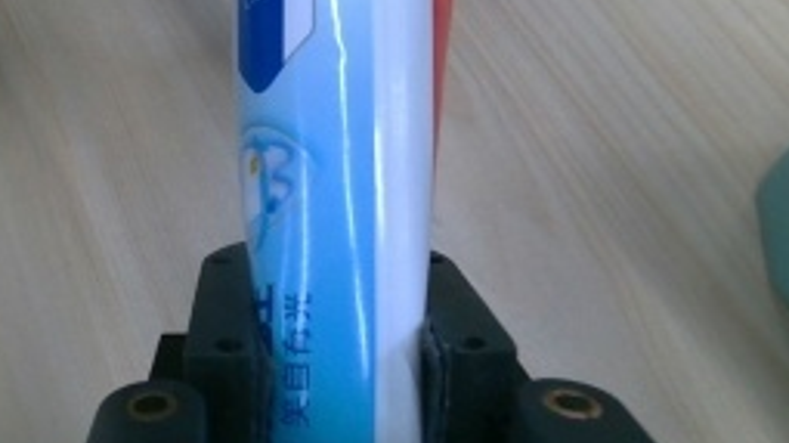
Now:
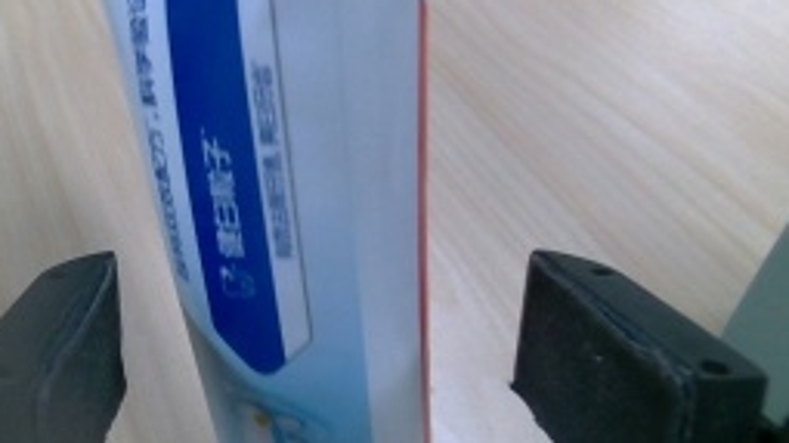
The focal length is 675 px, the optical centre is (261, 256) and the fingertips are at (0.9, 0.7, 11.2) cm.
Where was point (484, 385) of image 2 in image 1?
[503, 217]
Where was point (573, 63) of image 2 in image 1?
out of view
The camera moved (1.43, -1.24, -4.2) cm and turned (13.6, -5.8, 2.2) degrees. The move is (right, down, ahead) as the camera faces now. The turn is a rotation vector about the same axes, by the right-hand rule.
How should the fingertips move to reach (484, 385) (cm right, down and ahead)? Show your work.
Match in image 1: (503, 217)
Lens distortion: small
Without the rotation = (503, 217) rotated by (-13.6, 5.8, -2.2) degrees = (589, 369)
Parallax in x = 589 - 484 = 105 px
Pixels from centre = 589 - 261 = 328 px
Depth = (focal length * move right - pixels from centre * move ahead) / parallax = (675 * 1.43 - 328 * (-4.2)) / 105 = (965.25 - (-1377.6)) / 105 = 2342.85 / 105 = 22.3 cm
Right of the camera = (x - centre x) * depth / focal length = (484 - 261) * 22.3 / 675 = 7.4 cm
Down from the camera = (y - centre y) * depth / focal length = (385 - 256) * 22.3 / 675 = 4.3 cm
From the fingertips = (right, down, depth) - fingertips = (7.4, 4.3, 22.3) - (0.9, 0.7, 11.2) = (6.5, 3.6, 11.1) cm
Is that point where the fingertips would close? no
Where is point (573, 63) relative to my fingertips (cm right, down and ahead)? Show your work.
Match in image 1: out of view, so can't triangulate
Depth by eye ~ 30.2 cm
Right of the camera ~ 14.1 cm
Down from the camera ~ -8.7 cm
From the fingertips = (right, down, depth) - fingertips = (14.1, -8.7, 30.2) - (0.9, 0.7, 11.2) = (13.2, -9.4, 19.0) cm
Is that point where the fingertips would close? no
